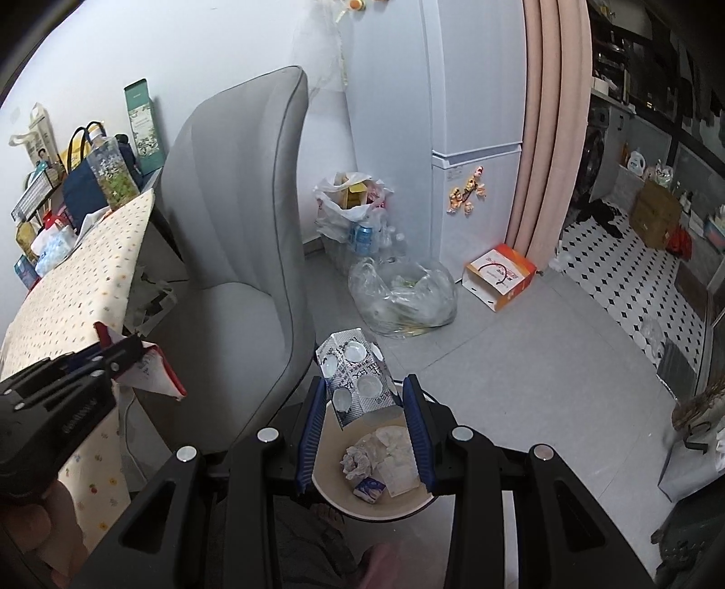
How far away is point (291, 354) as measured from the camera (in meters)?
0.491

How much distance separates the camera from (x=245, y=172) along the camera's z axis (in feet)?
1.385

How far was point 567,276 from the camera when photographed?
3.604 feet

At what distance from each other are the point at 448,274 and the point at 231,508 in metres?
0.825

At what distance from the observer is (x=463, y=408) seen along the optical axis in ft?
2.652

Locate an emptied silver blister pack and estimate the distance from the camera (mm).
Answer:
(356, 374), 118 mm

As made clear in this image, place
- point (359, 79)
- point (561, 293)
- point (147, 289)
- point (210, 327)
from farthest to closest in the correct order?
point (561, 293) > point (147, 289) > point (359, 79) > point (210, 327)

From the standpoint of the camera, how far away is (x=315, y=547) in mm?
242

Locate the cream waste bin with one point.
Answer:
(410, 503)

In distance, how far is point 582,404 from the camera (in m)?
0.717

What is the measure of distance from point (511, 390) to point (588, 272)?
0.874m

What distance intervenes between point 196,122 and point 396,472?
919 millimetres

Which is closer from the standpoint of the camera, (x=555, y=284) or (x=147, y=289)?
(x=147, y=289)

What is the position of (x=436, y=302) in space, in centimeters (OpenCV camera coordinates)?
(23.1, -2.7, 85.1)

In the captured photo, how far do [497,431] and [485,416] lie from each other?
0.065 meters

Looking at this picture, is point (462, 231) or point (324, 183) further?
point (324, 183)

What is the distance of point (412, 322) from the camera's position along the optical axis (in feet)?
3.076

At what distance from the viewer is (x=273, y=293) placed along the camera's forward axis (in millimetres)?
431

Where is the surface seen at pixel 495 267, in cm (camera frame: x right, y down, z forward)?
(53.9, -17.4, 103.1)
